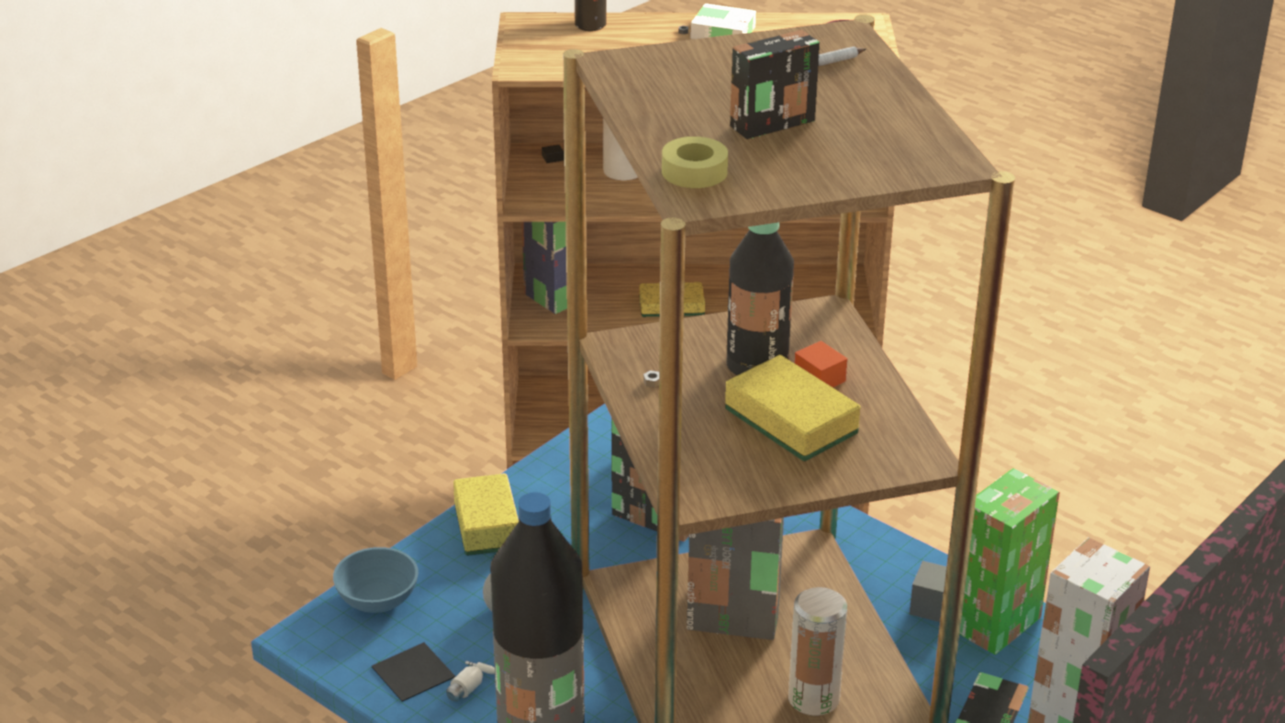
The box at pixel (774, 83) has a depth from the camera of 5.9 ft.
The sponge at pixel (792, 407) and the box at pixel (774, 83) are 1.1 ft apart.
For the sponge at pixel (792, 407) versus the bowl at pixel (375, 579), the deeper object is the bowl.
